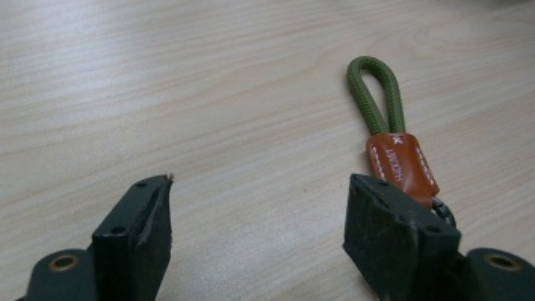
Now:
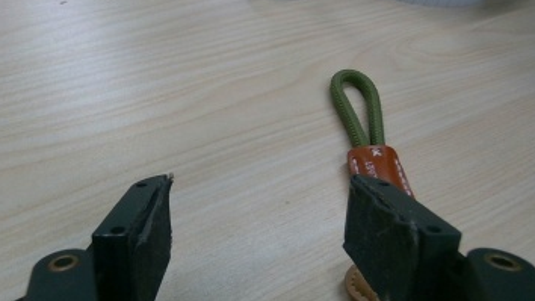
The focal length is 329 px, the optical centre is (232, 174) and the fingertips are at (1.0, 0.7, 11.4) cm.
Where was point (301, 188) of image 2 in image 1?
[319, 175]
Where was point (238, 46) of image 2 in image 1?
[250, 31]
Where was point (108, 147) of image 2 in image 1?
[118, 131]
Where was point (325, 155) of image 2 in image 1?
[344, 142]
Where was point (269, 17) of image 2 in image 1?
[282, 3]
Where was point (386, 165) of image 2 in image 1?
[407, 153]
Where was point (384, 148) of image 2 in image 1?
[405, 136]
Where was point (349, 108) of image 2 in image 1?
[368, 95]
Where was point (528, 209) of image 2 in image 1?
out of view
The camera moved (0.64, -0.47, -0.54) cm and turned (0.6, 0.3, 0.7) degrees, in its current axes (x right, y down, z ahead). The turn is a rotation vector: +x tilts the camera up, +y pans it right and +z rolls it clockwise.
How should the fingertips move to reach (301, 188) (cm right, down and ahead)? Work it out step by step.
In image 1: (319, 175)
Lens distortion: small
Without the rotation = (319, 175) rotated by (-0.6, -0.3, -0.7) degrees = (317, 177)
Shift in x = 317 − 301 = 16 px
Pixels from centre = 317 − 232 = 85 px
Depth = (focal length × move right − pixels from centre × move ahead) ÷ shift = (329 × 0.64 − 85 × (-0.54)) ÷ 16 = (210.56 − (-45.9)) ÷ 16 = 256.46 ÷ 16 = 16.0 cm
Right of the camera = (x − centre x) × depth ÷ focal length = (301 − 232) × 16.0 ÷ 329 = 3.4 cm
Down from the camera = (y − centre y) × depth ÷ focal length = (188 − 174) × 16.0 ÷ 329 = 0.7 cm
Offset = (right, down, depth) − fingertips = (3.4, 0.7, 16.0) − (1.0, 0.7, 11.4) = (2.4, 0.0, 4.6) cm
Between the fingers? no
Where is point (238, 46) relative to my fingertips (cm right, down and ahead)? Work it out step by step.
In image 1: (250, 31)
Lens distortion: small
Without the rotation = (250, 31) rotated by (-0.6, -0.3, -0.7) degrees = (246, 35)
Shift in y = 35 − 46 = -11 px
Pixels from centre = 35 − 174 = -139 px
Depth = (focal length × move down − pixels from centre × move ahead) ÷ shift = (329 × (-0.47) − (-139) × (-0.54)) ÷ (-11) = (-154.63 − 75.06) ÷ (-11) = -229.69 ÷ (-11) = 20.9 cm
Right of the camera = (x − centre x) × depth ÷ focal length = (238 − 232) × 20.9 ÷ 329 = 0.4 cm
Down from the camera = (y − centre y) × depth ÷ focal length = (46 − 174) × 20.9 ÷ 329 = -8.1 cm
Offset = (right, down, depth) − fingertips = (0.4, -8.1, 20.9) − (1.0, 0.7, 11.4) = (-0.6, -8.8, 9.5) cm
Between the fingers? no
